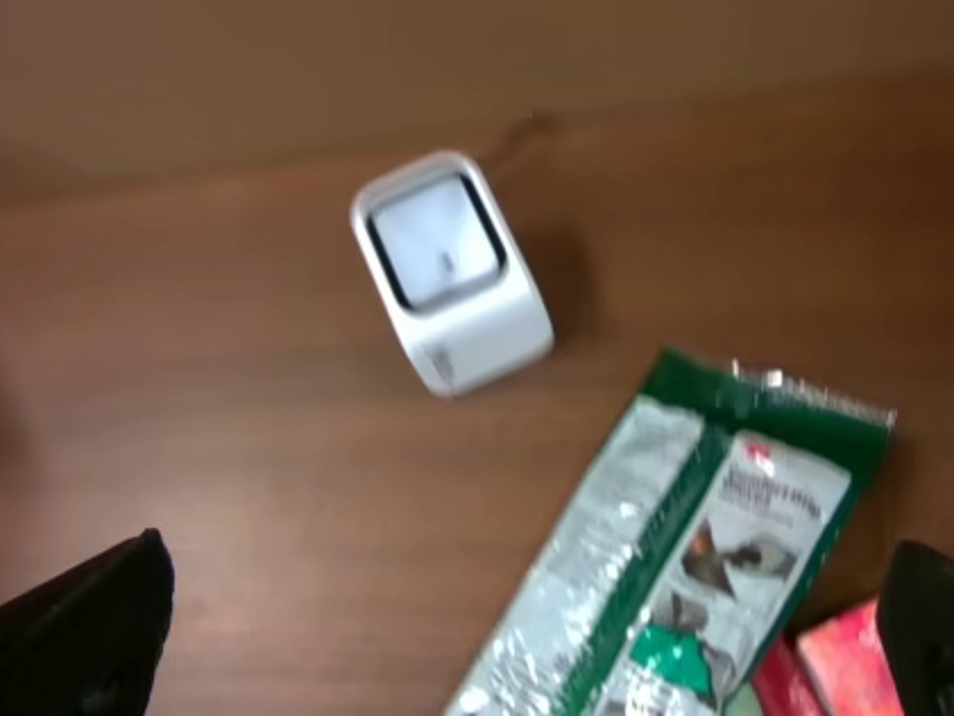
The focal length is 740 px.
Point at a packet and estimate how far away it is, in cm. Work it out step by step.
Pixel: (726, 479)
Edge pixels: (567, 504), (778, 629)
Apparent span = √((778 − 567)² + (629 − 504)²) = 245 px
True span ≈ 12.7 cm
Distance from the camera = focal length × true span / apparent span = 740 × 12.7 / 245 = 38.4 cm
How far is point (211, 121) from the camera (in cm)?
60.0
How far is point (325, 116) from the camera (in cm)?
59.3
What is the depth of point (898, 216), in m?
0.484
